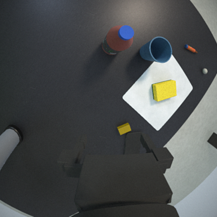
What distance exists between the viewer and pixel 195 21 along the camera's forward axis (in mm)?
349

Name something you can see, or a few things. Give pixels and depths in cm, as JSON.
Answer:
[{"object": "block", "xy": [123, 128], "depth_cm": 43.6}, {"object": "sponge", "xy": [164, 90], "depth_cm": 39.5}, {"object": "cup", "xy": [157, 49], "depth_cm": 35.0}, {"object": "ball", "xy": [205, 71], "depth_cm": 41.3}, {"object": "bottle", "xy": [118, 39], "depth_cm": 22.7}, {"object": "marker", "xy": [190, 49], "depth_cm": 37.6}]

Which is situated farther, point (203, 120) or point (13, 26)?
point (203, 120)

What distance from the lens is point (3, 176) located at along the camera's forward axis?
0.455 meters

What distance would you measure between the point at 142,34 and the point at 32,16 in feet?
1.260

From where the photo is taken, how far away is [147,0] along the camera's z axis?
0.305 meters

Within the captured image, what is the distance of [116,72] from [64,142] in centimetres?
32.4

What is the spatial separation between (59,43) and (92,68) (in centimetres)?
13.8

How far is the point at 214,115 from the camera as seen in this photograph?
1.677 metres

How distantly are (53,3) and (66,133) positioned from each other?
47.4cm

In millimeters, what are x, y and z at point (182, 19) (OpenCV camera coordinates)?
(307, -371, 343)

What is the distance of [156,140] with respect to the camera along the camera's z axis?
50.8cm

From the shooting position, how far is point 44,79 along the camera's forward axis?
1.155 feet

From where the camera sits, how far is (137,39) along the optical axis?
0.356 meters

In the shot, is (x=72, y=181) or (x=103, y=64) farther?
(x=72, y=181)

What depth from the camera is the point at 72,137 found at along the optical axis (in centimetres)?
43.5

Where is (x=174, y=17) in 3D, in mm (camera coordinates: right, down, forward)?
(264, -365, 337)
